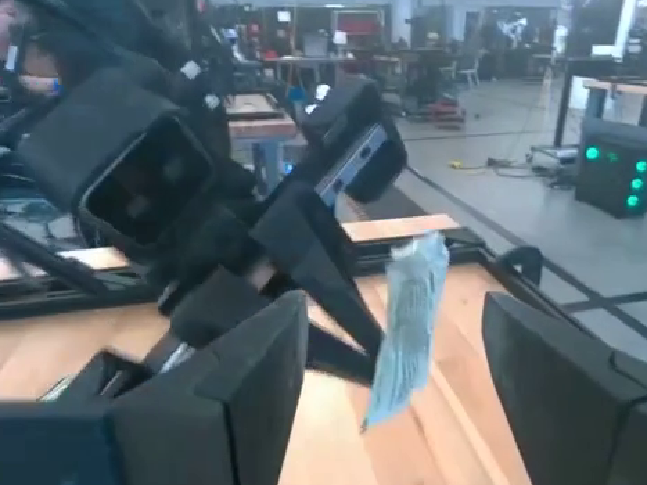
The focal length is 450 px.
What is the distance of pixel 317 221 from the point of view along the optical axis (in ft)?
0.588

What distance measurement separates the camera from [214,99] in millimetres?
176

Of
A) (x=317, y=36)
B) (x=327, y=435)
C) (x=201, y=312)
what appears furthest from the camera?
(x=317, y=36)

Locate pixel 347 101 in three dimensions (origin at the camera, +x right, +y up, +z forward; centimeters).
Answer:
(1.1, 6.6, 21.0)

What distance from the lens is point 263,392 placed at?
2.76 inches

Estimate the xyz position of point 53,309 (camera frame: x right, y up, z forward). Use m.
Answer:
(-0.317, -0.079, 0.549)

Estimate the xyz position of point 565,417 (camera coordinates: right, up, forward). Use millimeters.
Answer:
(41, -29, 72)

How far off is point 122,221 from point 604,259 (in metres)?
2.714

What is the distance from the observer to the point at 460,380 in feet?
1.337

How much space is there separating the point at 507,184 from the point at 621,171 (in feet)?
2.893

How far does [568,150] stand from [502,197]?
1027 millimetres

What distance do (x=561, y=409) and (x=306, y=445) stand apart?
1.023 feet

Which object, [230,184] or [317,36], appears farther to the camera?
[317,36]

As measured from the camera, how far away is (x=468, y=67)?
4.717 m

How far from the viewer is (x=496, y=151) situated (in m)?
4.183

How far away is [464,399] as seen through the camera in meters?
0.385

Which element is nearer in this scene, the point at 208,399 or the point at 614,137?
the point at 208,399

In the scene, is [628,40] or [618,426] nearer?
[618,426]

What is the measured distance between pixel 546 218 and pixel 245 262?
10.309ft

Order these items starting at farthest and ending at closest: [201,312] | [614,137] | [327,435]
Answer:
[614,137], [327,435], [201,312]

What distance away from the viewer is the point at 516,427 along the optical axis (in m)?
0.089

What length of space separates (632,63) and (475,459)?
390.9 cm

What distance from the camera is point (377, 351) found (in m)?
0.162
